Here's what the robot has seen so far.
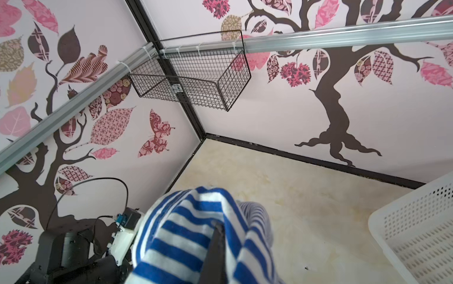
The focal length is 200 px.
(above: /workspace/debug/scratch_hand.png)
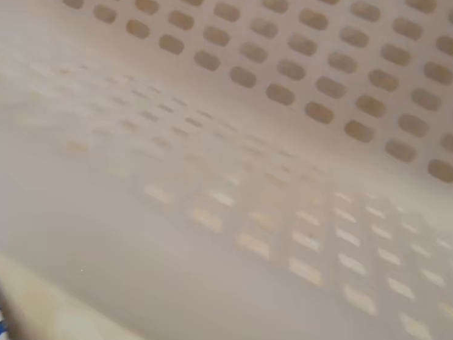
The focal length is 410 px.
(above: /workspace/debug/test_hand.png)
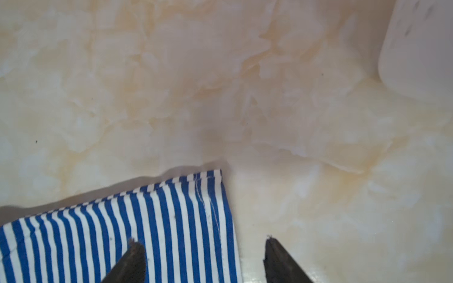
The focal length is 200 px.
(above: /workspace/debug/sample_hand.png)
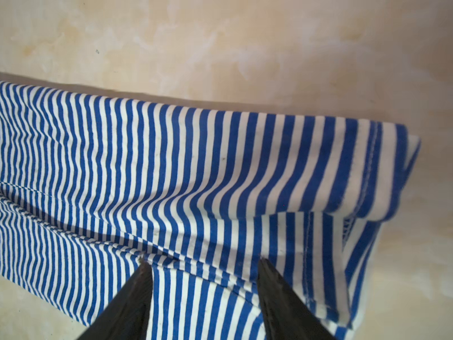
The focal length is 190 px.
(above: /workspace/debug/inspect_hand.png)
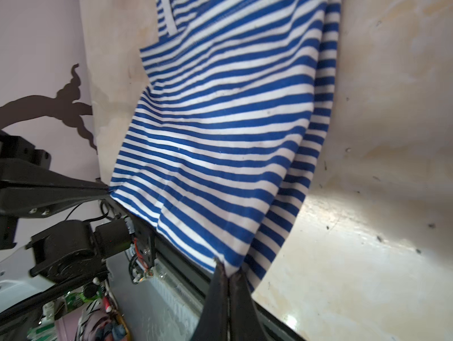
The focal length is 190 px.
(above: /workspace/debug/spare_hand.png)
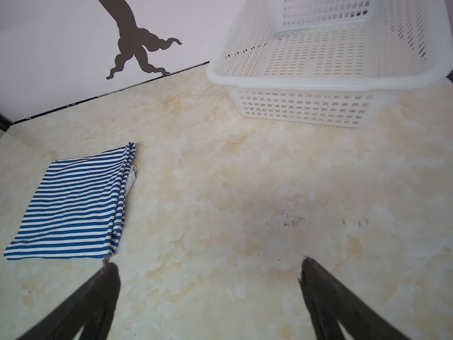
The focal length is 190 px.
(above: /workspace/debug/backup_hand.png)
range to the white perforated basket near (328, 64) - 37.6 cm
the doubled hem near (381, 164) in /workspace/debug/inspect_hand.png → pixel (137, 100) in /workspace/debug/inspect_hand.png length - 14.3 cm
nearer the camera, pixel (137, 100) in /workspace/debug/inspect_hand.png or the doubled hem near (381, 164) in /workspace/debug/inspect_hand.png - The doubled hem near (381, 164) in /workspace/debug/inspect_hand.png
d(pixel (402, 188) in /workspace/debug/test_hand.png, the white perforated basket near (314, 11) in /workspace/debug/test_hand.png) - 7.1 cm
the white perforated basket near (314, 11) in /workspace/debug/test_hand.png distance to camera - 16.2 cm
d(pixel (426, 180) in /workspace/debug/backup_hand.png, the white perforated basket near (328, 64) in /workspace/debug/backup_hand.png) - 24.4 cm
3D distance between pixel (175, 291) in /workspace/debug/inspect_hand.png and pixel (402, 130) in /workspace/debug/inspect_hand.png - 16.1 cm
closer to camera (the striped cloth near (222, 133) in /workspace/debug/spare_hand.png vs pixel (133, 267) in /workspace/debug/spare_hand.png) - The striped cloth near (222, 133) in /workspace/debug/spare_hand.png
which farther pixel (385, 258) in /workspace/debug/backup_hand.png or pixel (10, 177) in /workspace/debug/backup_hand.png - Pixel (10, 177) in /workspace/debug/backup_hand.png
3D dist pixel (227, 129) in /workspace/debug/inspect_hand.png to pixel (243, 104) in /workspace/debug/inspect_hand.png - 1.8 cm
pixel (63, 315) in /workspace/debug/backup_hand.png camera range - 6.1 cm
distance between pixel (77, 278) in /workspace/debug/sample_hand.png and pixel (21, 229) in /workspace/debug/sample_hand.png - 5.4 cm
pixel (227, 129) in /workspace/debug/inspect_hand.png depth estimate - 11.4 cm
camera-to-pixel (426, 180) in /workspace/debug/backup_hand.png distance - 24.3 cm
